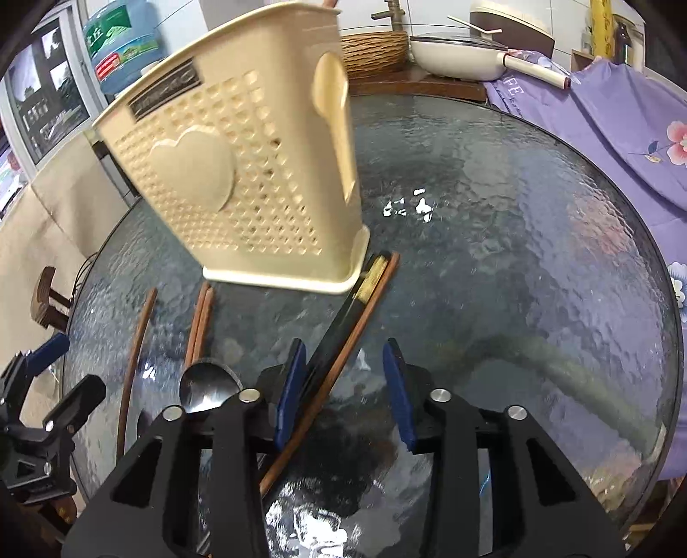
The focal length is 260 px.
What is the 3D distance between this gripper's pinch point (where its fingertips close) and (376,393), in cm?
3.0

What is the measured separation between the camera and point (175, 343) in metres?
0.17

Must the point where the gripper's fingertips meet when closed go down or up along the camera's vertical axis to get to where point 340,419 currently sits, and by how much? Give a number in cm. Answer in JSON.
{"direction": "down", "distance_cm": 3.7}

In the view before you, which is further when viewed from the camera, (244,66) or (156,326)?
(156,326)

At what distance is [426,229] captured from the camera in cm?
19.4

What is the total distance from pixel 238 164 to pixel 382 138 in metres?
0.26

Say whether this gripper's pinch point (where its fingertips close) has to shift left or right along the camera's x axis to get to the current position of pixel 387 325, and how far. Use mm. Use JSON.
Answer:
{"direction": "right", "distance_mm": 25}

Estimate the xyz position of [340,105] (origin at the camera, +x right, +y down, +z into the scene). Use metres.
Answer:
(-0.001, -0.087, 0.114)

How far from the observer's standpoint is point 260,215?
13.0cm

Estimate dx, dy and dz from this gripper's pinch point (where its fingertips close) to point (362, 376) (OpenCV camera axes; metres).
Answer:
(0.009, 0.017, 0.007)

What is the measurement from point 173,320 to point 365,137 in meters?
0.31

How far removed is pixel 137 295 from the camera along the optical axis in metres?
0.21

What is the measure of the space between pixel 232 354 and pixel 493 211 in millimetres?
229

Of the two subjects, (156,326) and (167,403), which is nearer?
(167,403)

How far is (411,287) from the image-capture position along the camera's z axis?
165 millimetres

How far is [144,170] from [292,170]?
98 mm

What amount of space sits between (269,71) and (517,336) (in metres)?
0.18

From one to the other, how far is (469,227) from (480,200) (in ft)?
0.14

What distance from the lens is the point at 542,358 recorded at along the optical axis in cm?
11.8

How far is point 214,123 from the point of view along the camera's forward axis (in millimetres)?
86

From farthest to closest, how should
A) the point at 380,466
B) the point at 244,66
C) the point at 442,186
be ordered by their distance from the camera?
the point at 442,186
the point at 380,466
the point at 244,66

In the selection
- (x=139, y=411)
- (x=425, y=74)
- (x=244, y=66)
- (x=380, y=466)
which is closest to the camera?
(x=244, y=66)

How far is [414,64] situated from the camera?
0.69 m

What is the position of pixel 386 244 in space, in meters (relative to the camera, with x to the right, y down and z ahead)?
(0.031, -0.024, 0.191)

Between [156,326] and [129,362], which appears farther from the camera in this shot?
[156,326]

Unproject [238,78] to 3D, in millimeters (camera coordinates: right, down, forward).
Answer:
(-36, -70, 68)

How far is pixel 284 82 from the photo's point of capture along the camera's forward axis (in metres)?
0.07
